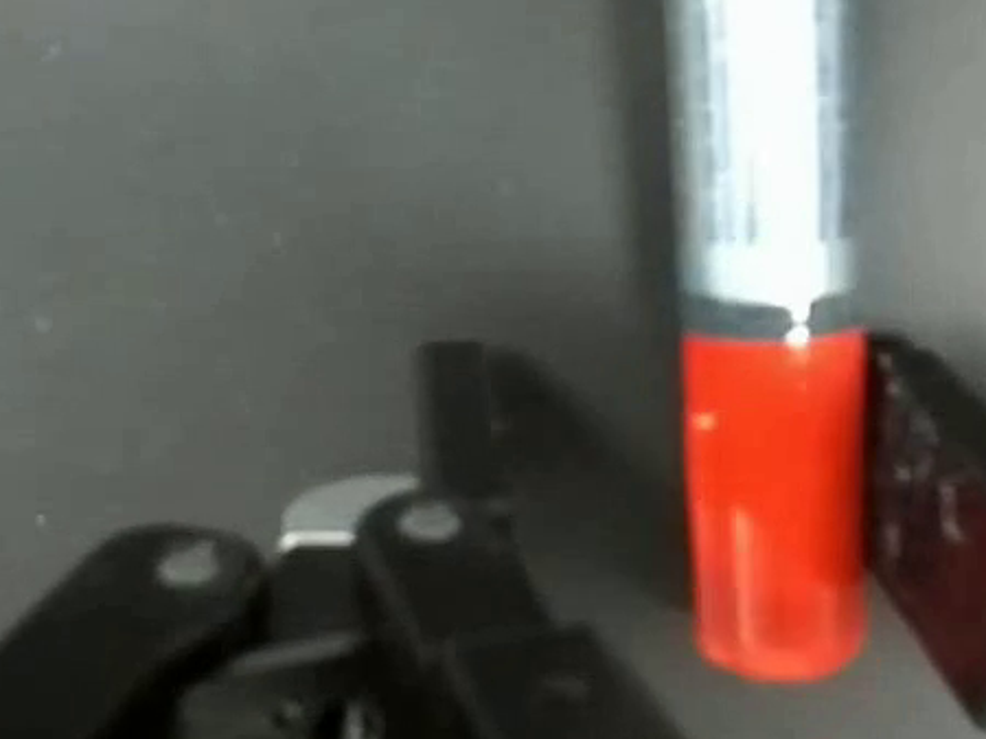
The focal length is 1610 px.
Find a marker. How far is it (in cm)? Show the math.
Position in the image: (763, 14)
Endpoints: (672, 74), (845, 71)
Span in the image = sqrt((845 - 672)^2 + (74 - 71)^2) = 173 px
True span: about 1.6 cm
Depth = focal length * true span / span in the image = 1610 * 1.6 / 173 = 14.9 cm
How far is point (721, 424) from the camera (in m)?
0.16
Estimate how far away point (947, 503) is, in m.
0.14
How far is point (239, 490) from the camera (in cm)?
18.2
